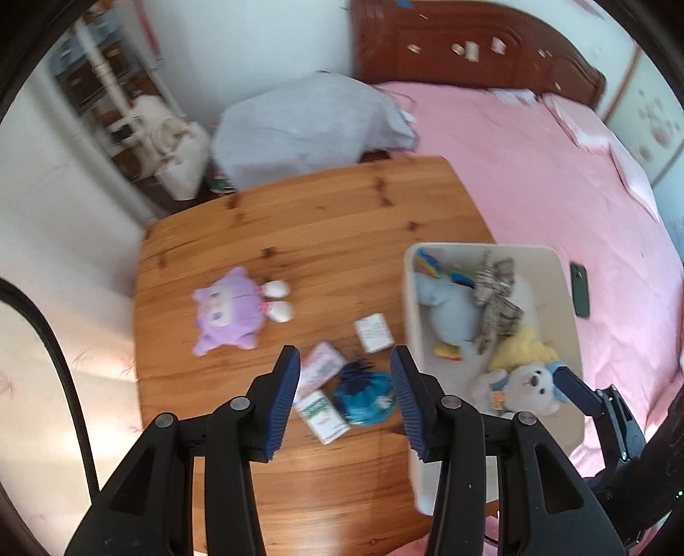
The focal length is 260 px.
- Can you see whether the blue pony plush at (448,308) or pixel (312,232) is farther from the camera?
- Pixel (312,232)
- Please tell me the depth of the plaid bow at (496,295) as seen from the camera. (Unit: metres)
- 0.254 m
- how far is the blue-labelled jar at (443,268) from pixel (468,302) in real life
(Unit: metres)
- No blue-labelled jar visible
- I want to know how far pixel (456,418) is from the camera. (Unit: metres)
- 0.069 m
